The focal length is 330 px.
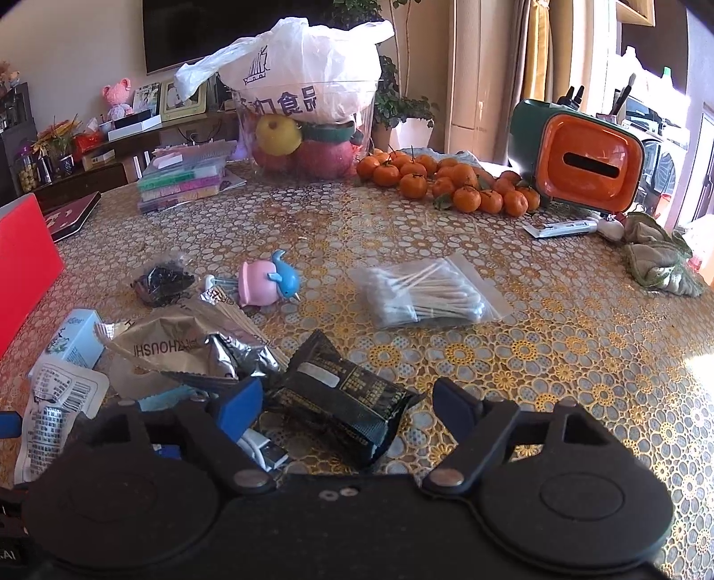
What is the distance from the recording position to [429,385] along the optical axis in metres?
0.188

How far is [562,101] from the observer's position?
368 millimetres

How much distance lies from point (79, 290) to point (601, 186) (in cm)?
67.2

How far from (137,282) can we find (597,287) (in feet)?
1.380

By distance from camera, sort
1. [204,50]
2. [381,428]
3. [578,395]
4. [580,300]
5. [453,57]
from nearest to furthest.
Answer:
[381,428] → [578,395] → [580,300] → [453,57] → [204,50]

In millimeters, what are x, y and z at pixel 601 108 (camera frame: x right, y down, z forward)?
(1078, -845, 924)

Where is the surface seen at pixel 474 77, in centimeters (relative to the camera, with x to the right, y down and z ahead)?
(55.3, -101.3, 115.0)

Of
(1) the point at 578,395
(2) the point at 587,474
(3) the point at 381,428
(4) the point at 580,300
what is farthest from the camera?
(4) the point at 580,300

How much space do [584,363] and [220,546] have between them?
243 millimetres

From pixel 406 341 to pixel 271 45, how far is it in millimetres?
388

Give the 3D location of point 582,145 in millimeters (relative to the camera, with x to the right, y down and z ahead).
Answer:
(311, -214, 327)

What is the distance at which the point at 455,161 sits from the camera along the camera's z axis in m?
0.450

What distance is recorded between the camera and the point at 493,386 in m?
0.185

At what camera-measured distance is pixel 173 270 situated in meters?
0.245

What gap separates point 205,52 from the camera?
130.8cm

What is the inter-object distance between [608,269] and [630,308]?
2.72 inches

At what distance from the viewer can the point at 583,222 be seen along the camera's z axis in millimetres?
336

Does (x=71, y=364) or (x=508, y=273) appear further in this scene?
(x=508, y=273)

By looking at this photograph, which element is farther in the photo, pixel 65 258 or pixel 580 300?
pixel 65 258

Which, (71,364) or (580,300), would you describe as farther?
(580,300)

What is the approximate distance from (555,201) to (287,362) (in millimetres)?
421

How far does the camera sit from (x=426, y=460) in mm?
152

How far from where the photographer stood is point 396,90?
54.60 inches
